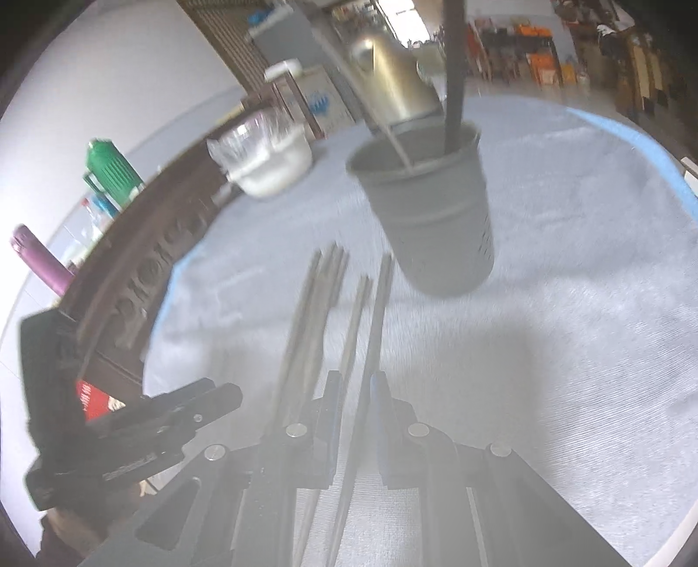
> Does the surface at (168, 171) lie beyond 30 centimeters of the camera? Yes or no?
Yes
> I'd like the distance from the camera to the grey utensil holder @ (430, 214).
12.2 centimeters or so.
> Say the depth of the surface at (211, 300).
It's about 33.4 centimeters away.
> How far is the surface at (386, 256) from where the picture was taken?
It's 22.7 centimeters away.
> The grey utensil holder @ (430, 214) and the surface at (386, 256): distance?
My estimate is 10.6 centimeters.
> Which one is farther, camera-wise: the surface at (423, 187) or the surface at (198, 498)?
The surface at (423, 187), it's more distant.
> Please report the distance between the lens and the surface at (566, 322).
12.6 centimeters from the camera.
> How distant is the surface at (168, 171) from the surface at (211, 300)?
~39.8 centimeters
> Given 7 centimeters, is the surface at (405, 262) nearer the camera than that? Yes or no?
No
